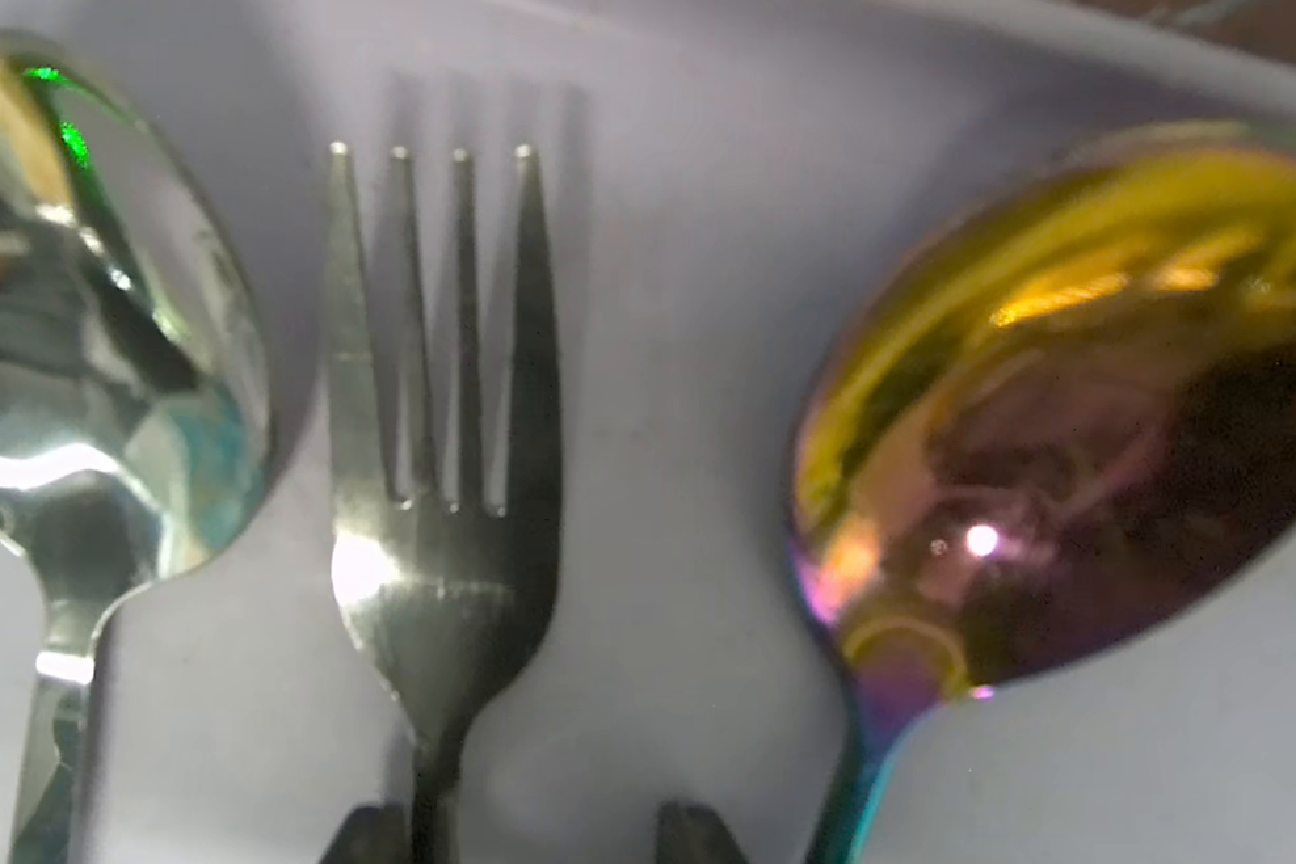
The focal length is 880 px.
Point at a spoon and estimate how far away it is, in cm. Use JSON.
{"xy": [1137, 359], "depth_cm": 6.2}
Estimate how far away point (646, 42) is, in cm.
7.6
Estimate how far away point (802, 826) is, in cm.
9.4
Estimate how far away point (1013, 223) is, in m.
0.061
